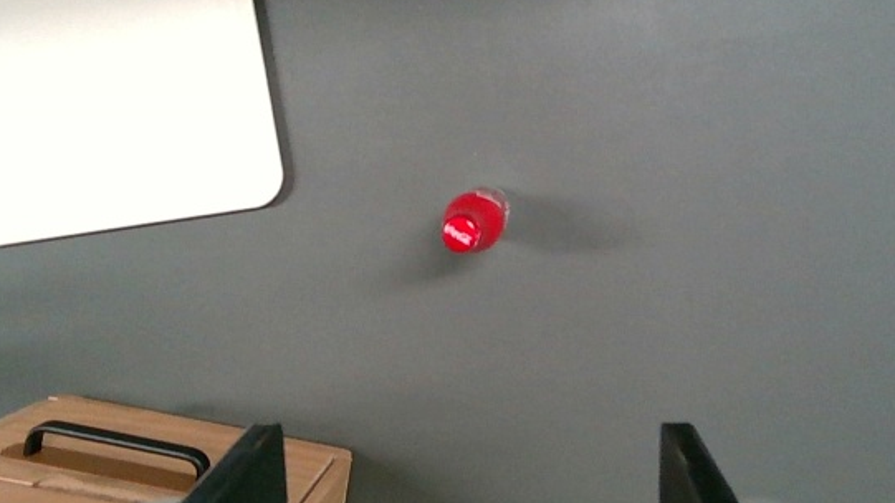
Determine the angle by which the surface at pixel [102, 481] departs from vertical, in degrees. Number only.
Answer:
11
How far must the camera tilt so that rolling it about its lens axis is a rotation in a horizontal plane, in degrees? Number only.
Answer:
11
